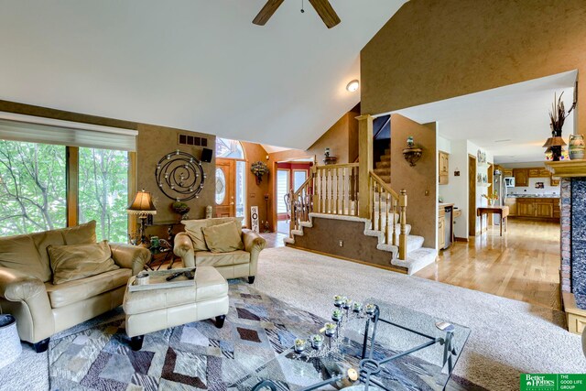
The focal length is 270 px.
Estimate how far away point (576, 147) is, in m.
2.668
